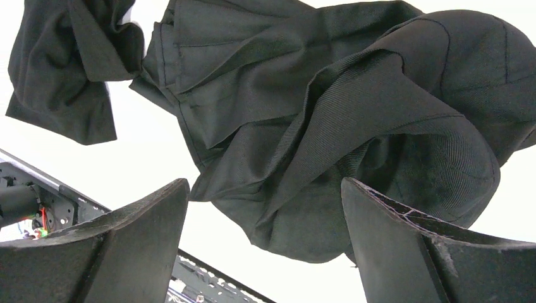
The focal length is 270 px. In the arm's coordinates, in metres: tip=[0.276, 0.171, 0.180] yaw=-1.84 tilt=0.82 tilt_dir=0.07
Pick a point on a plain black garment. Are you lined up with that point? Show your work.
Plain black garment: at (77, 50)
Where the gripper would land if lowered straight down: (288, 167)
Offset right in the image ≈ -0.314 m
Offset up in the image ≈ 0.127 m
Image right, in the arm's axes = (cos(yaw), sin(yaw)) = (cos(-1.84), sin(-1.84)) = (-0.266, -0.964)
Image up, in the arm's axes = (-sin(yaw), cos(yaw)) = (0.964, -0.266)
Move = offset right × image right + offset up × image up = -0.314 × (-0.266, -0.964) + 0.127 × (0.964, -0.266) = (0.206, 0.269) m
New position = tip + move = (0.276, 0.171) + (0.206, 0.269) = (0.482, 0.440) m
Length of the move = √(0.206² + 0.269²) = 0.339 m
Lined up (within 0.02 m)? 0.339 ≥ 0.02, so no
